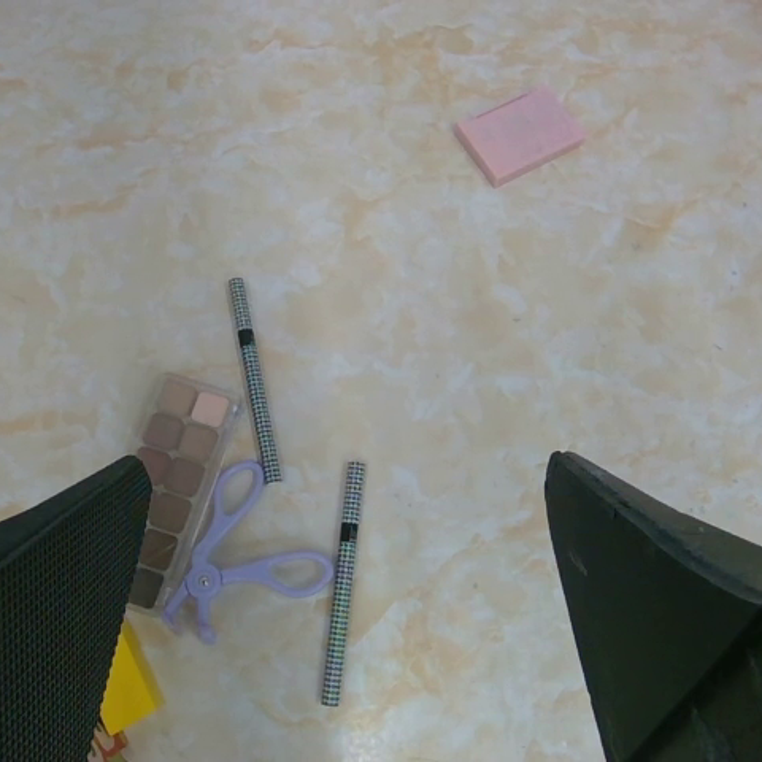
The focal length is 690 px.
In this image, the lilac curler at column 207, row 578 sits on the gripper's left.
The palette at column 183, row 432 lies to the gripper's left.
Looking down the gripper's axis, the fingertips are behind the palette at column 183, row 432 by 15.4 cm.
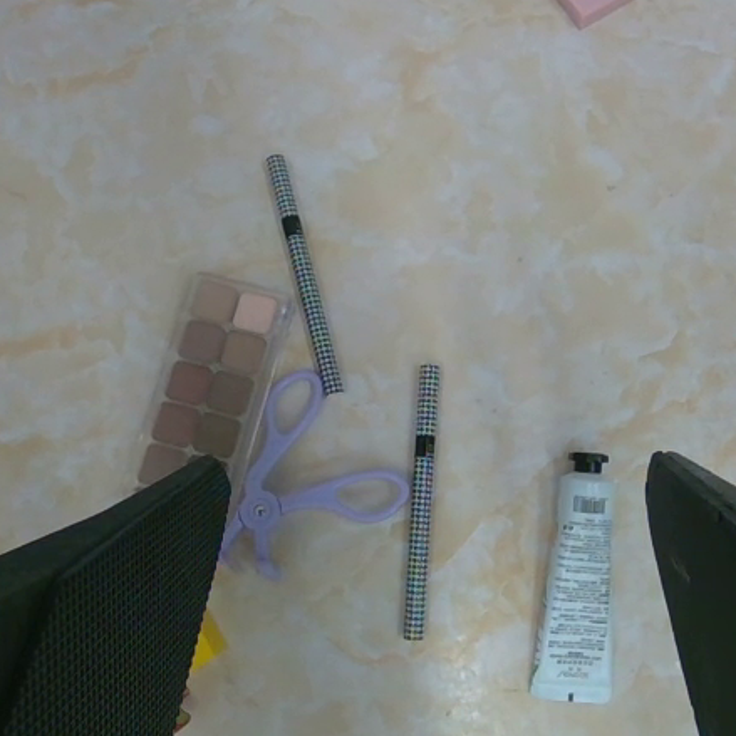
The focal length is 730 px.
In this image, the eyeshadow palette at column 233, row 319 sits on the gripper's left.
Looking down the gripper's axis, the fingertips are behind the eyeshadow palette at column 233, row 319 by 17.3 cm.
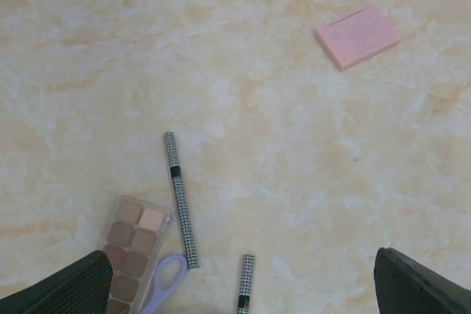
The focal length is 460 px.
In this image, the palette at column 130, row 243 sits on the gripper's left.
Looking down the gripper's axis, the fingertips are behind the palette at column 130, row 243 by 14.6 cm.
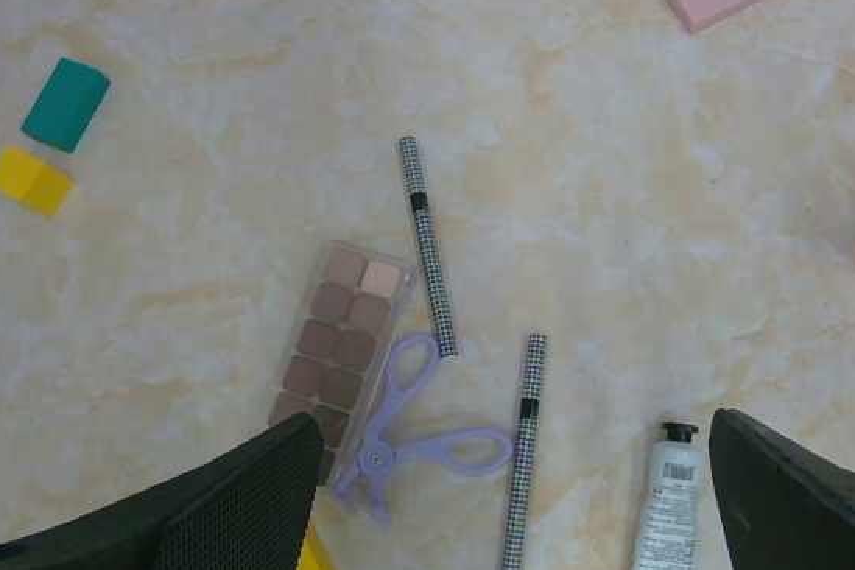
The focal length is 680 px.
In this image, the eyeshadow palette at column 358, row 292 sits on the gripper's left.
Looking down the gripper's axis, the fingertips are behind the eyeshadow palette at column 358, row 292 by 17.5 cm.
